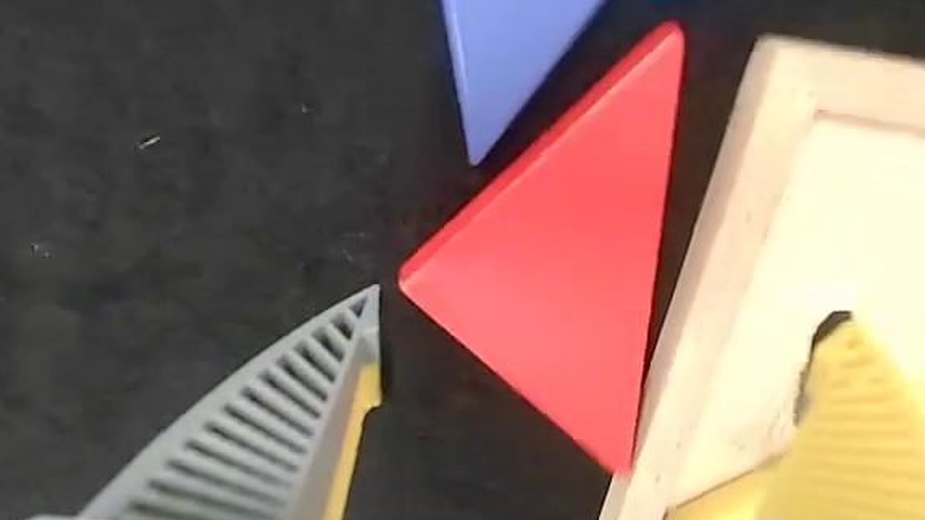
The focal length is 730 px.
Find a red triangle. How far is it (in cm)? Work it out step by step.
Position in the image: (538, 275)
Edges: (449, 223), (657, 250)
Size in pixels = √((657 - 449)² + (250 - 223)²) = 210 px
Actual size ≈ 3.9 cm
Distance = focal length × actual size / size in pixels = 730 × 3.9 / 210 = 13.6 cm
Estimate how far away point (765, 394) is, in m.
0.157
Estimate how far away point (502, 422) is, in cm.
16.2
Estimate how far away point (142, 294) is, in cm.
14.9
